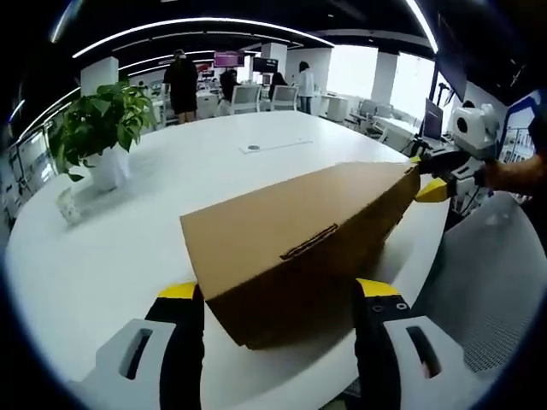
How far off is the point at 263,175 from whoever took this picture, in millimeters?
~453 millimeters
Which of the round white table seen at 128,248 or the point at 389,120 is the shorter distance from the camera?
the round white table seen at 128,248
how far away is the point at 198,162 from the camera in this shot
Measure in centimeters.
~49.0 centimeters
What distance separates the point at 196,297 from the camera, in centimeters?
~9.0 centimeters
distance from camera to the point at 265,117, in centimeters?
~99.5 centimeters
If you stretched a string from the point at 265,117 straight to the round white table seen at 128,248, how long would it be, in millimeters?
~984 millimeters
